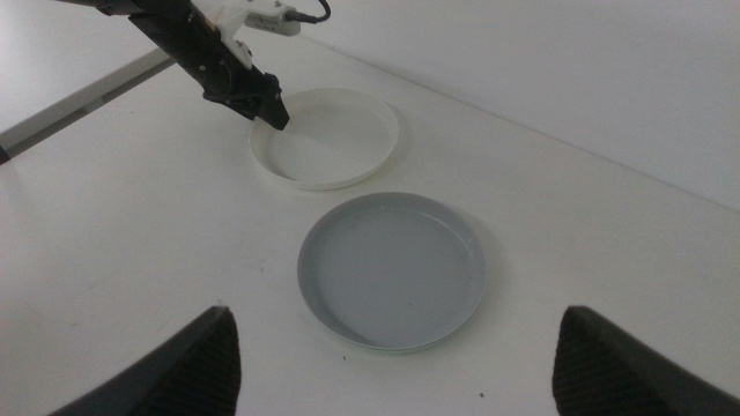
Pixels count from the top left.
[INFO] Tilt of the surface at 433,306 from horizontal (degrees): 1
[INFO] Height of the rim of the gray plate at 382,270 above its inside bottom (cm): 1
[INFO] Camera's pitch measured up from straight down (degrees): 43
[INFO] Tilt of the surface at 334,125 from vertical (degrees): 90
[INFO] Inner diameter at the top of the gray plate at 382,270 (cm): 18
